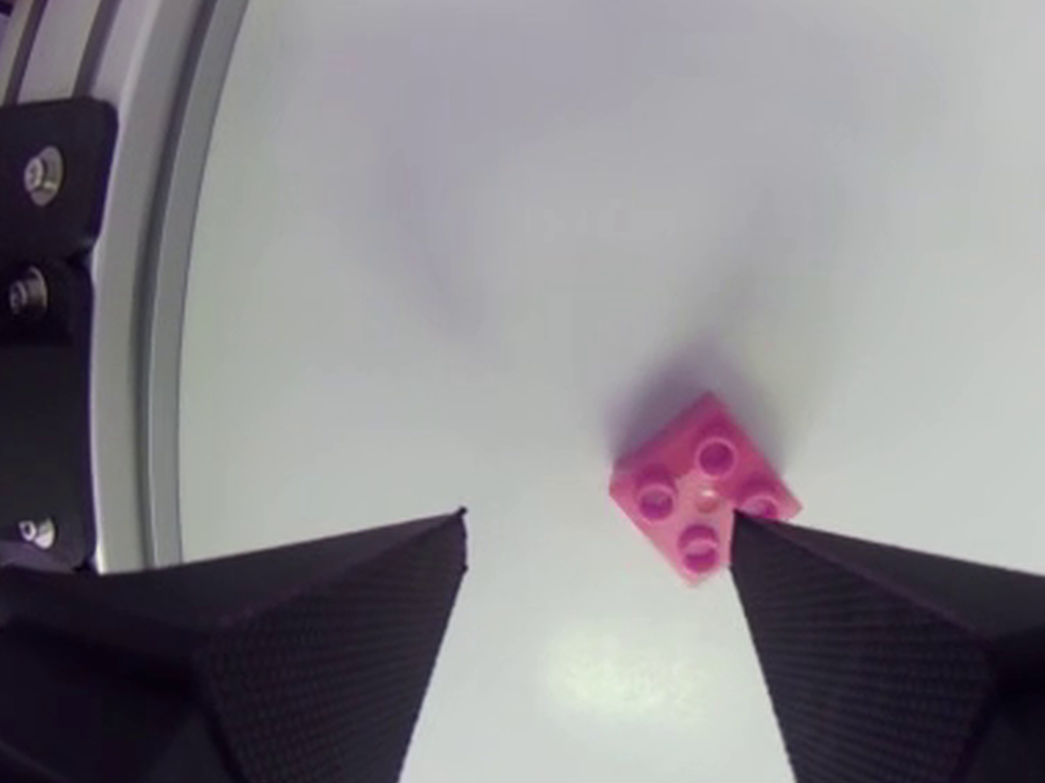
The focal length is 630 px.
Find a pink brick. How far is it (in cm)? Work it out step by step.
Position in the image: (704, 486)
Endpoints: (645, 534), (756, 448)
Size in pixels = sqrt((756 - 645)^2 + (534 - 448)^2) = 140 px
Actual size: about 3.3 cm
Depth = focal length * actual size / size in pixels = 630 * 3.3 / 140 = 14.8 cm
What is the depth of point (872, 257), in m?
0.148
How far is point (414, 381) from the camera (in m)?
0.154
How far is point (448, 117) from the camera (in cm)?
14.5
